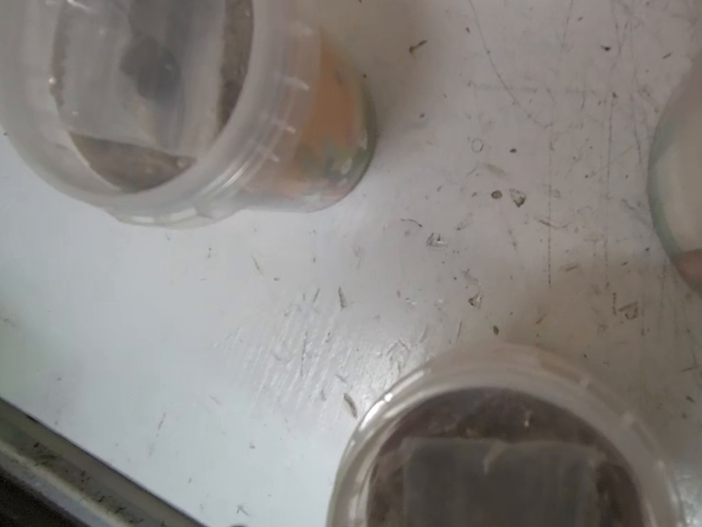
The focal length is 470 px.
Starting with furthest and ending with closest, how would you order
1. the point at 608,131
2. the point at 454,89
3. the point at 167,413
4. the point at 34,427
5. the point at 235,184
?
the point at 34,427 → the point at 167,413 → the point at 454,89 → the point at 608,131 → the point at 235,184

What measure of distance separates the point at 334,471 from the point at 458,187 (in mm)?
98

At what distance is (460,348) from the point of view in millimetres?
146

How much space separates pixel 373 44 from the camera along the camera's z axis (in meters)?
0.161

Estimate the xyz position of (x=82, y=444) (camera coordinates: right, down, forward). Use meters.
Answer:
(-0.094, 0.063, 0.205)

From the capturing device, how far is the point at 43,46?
12.5 cm

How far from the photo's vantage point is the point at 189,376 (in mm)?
187

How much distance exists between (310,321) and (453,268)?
0.172 ft

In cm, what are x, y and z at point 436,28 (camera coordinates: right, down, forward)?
(2.8, -7.0, 15.2)

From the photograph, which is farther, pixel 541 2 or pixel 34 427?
pixel 34 427

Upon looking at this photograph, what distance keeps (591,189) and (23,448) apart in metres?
0.227

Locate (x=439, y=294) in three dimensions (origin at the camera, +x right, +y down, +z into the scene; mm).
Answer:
(29, 9, 150)

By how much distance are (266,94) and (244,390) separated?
0.351 ft

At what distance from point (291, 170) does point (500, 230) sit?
64 millimetres

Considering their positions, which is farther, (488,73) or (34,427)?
(34,427)

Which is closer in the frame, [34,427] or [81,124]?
[81,124]

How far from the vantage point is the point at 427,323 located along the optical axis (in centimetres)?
15.1

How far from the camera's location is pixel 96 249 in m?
0.203

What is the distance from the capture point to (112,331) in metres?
0.200

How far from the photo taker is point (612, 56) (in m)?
0.129

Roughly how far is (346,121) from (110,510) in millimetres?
161

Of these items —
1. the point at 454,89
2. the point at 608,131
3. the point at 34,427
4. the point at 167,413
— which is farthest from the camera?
the point at 34,427

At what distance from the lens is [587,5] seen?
132 mm
